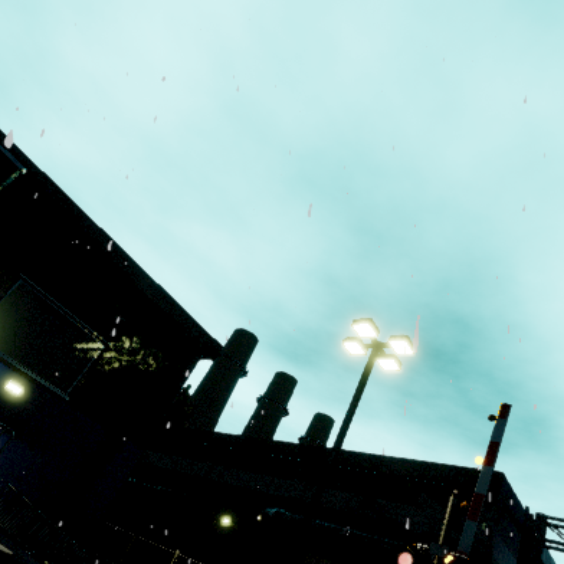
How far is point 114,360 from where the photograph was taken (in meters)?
19.1

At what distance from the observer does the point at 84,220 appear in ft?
59.5

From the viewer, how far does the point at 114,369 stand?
1900 cm

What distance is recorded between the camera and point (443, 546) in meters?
8.39

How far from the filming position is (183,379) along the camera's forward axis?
20600mm

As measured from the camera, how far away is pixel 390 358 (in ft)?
48.1

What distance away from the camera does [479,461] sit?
9.42 metres

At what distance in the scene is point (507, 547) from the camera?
66.2 feet
